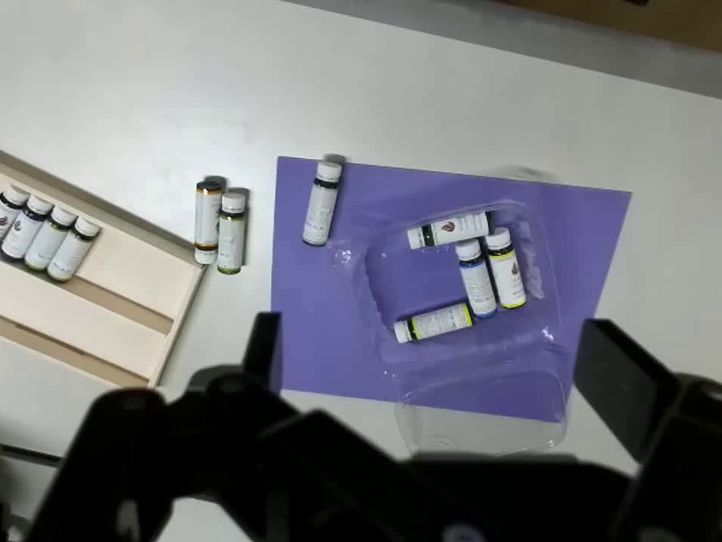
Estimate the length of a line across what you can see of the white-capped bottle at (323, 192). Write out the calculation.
True span ≈ 8.4 cm
Endpoints: (313, 245), (330, 161)
Span in pixels = sqrt((330 - 313)^2 + (245 - 161)^2) = 86 px
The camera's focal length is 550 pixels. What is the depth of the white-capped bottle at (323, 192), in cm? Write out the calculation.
Distance = focal length * true span / span in pixels = 550 * 8.4 / 86 = 53.7 cm
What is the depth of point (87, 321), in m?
0.602
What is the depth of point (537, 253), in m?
0.539
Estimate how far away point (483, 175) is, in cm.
51.4
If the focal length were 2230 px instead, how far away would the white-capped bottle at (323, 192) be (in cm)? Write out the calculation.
Distance = focal length * true span / span in pixels = 2230 * 8.4 / 86 = 217.8 cm
